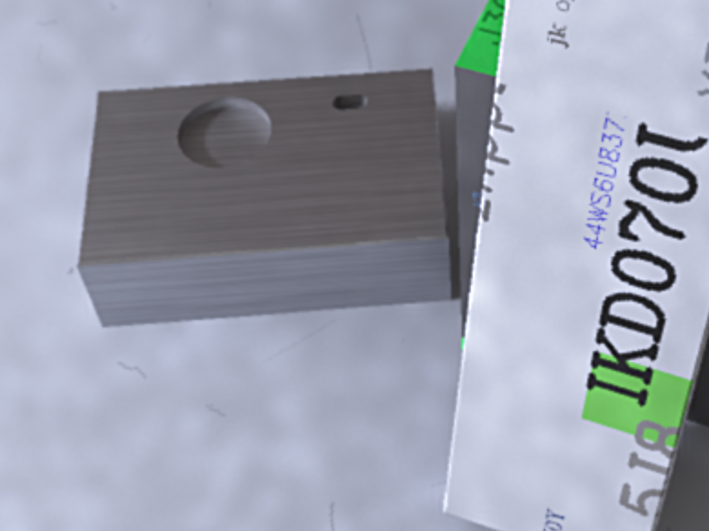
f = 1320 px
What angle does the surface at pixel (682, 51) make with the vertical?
roughly 17 deg
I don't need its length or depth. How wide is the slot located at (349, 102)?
roughly 0.004m
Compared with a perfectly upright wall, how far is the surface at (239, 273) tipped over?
roughly 0 deg
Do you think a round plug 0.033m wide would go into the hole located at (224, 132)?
no
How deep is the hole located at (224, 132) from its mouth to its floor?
roughly 0.003m
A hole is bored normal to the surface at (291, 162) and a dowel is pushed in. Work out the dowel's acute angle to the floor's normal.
roughly 0 deg
